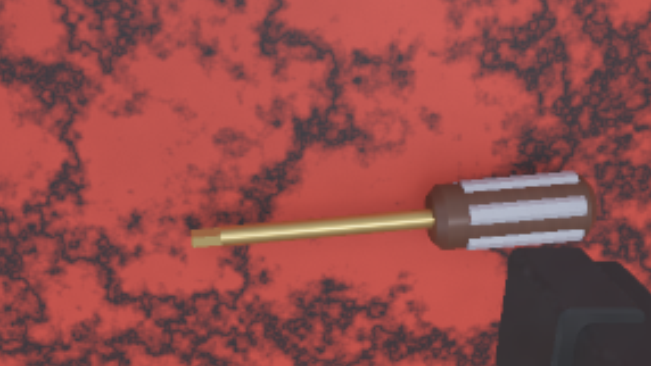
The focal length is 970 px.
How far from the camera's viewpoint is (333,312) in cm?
35.7

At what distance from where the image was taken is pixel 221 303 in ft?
1.14

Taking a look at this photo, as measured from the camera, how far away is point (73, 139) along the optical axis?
12.52 inches

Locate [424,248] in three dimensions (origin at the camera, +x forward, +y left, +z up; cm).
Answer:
(35.3, -3.4, -2.3)

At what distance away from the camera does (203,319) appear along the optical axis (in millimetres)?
349

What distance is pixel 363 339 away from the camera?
363 millimetres

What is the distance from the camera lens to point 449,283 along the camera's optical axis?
36.0 centimetres

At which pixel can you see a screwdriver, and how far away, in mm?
(451, 217), 326 mm

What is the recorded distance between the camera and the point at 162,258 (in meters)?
0.34

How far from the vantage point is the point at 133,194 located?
32.8 centimetres
